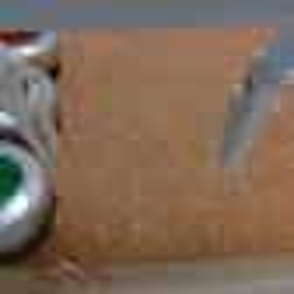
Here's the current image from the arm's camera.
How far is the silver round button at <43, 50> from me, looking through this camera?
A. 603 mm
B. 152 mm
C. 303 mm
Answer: C
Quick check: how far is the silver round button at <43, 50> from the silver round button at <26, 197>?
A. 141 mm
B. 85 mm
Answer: A
